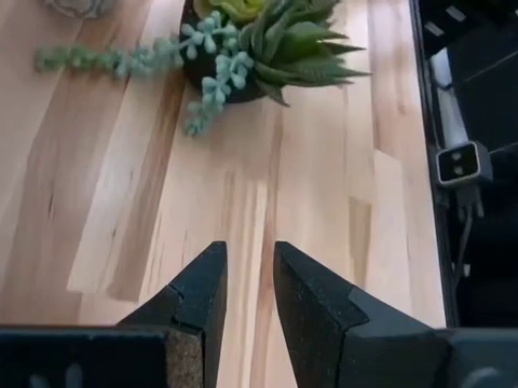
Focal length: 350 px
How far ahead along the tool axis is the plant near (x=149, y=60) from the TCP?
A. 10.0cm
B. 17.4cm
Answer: B
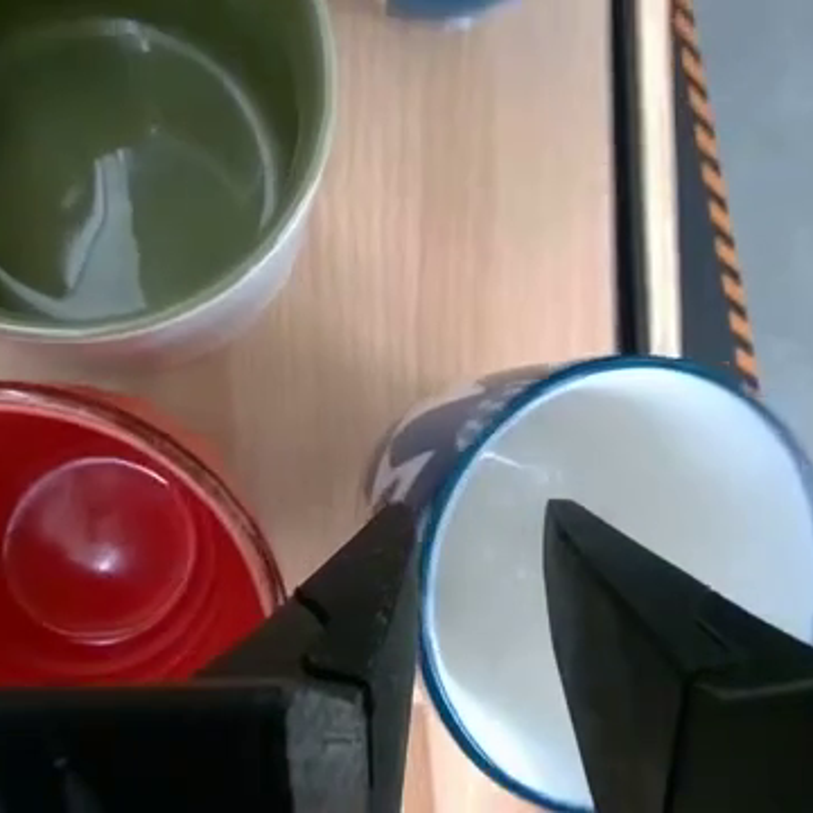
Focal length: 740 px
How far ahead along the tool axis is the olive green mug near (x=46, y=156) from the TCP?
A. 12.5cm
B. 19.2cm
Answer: A
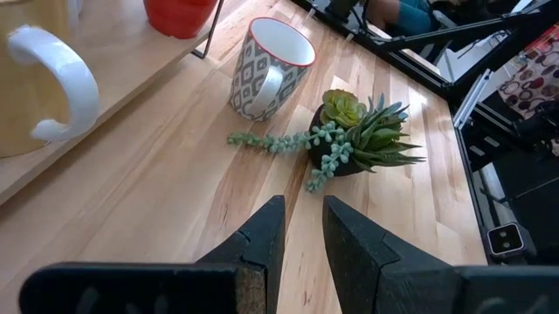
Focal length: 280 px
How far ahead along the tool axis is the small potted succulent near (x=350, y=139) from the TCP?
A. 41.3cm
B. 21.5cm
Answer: B
